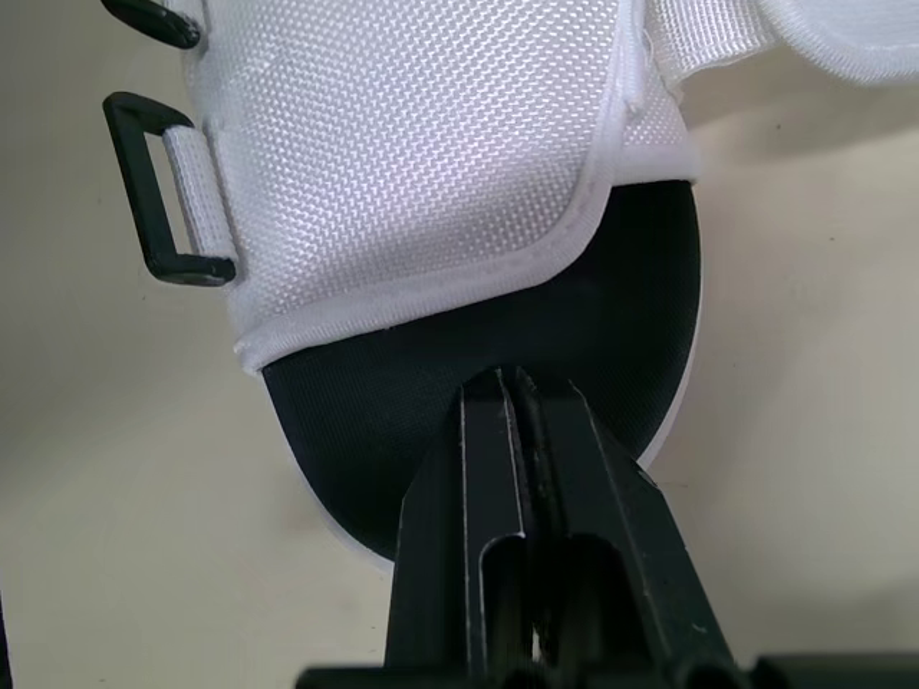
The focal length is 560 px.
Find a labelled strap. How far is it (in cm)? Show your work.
Pixel: (187, 144)
Edges: (181, 127), (216, 256)
Size in pixels = sqrt((216 - 181)^2 + (256 - 127)^2) = 134 px
Physical size ≈ 2.5 cm
Depth = focal length * physical size / size in pixels = 560 * 2.5 / 134 = 10.4 cm
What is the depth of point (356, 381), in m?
0.105
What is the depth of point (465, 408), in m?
0.084
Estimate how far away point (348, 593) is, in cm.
10.8
